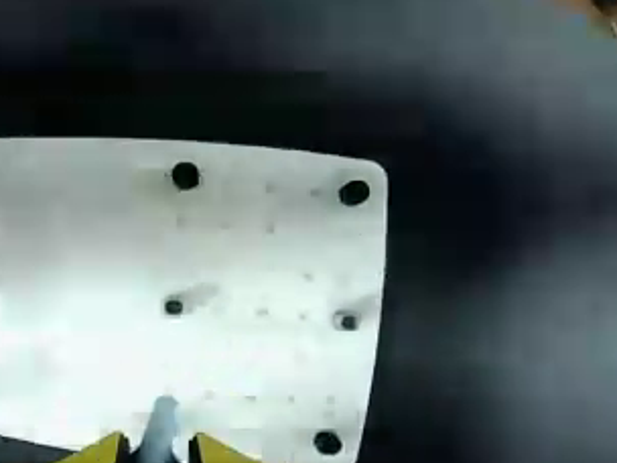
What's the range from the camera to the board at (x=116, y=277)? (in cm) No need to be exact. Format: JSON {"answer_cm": 18}
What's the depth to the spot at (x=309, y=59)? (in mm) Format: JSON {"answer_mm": 227}
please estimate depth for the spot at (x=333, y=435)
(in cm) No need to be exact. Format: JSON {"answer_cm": 19}
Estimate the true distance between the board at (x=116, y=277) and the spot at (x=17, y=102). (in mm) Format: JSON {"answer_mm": 116}
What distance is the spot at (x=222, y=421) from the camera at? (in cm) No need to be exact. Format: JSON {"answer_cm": 19}
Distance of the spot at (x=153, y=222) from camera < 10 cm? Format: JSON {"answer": false}
